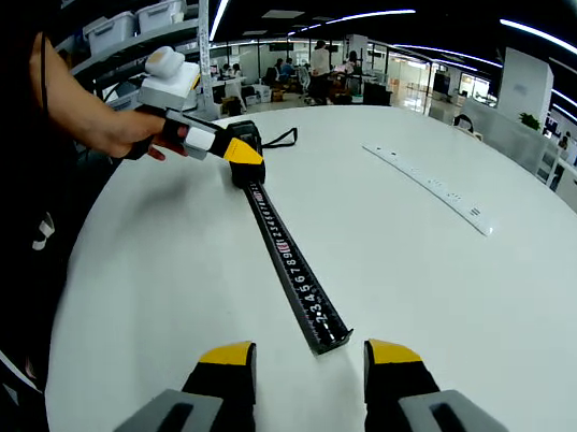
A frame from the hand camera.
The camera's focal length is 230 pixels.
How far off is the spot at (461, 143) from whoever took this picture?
That's 528 mm.

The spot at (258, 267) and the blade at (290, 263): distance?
My estimate is 32 mm.

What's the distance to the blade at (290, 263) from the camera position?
Maybe 191 mm.

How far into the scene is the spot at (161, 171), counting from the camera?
About 401 mm.

